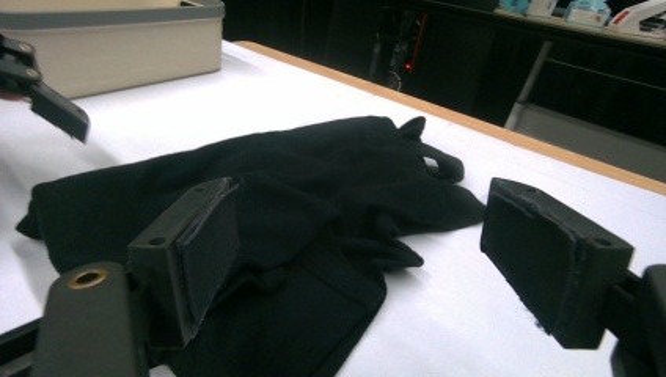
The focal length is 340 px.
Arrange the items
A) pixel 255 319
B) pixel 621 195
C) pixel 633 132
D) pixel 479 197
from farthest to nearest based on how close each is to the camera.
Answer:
1. pixel 633 132
2. pixel 621 195
3. pixel 479 197
4. pixel 255 319

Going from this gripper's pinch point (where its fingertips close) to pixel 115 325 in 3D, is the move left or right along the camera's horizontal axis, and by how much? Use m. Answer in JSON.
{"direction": "left", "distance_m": 0.042}

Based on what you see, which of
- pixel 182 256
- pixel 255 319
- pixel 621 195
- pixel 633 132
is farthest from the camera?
pixel 633 132

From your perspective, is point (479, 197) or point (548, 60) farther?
point (548, 60)

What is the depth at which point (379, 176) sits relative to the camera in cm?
28.4

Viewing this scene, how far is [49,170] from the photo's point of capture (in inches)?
10.56

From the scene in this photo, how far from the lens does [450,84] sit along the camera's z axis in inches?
68.72

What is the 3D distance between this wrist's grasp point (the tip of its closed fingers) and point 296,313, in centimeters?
10.0

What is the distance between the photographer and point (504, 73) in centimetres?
146.5

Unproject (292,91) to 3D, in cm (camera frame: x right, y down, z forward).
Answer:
(-5.4, -13.2, 46.7)

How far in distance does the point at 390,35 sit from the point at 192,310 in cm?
195.9

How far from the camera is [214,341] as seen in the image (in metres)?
0.167

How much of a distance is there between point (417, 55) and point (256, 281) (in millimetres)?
2034

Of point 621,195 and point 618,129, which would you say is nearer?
point 621,195

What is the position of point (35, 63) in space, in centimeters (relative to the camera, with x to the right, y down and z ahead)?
(-21.5, -9.0, 24.6)

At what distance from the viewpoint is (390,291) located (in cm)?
20.9

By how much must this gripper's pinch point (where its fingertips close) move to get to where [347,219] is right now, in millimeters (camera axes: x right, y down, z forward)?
(2, 15, 131)

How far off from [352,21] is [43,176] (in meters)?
1.425

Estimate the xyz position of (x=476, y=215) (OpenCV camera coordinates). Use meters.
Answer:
(0.116, 0.022, 0.273)

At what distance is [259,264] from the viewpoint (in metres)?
0.199

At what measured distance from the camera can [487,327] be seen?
0.642 ft

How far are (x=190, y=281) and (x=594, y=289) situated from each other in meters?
0.083

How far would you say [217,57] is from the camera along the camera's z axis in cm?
49.0

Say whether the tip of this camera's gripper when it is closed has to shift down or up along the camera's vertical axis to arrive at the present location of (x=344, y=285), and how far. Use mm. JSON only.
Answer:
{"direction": "down", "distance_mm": 51}

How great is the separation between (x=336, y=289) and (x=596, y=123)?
5.422ft

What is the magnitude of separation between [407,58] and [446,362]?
6.638 ft

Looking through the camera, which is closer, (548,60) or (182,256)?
(182,256)
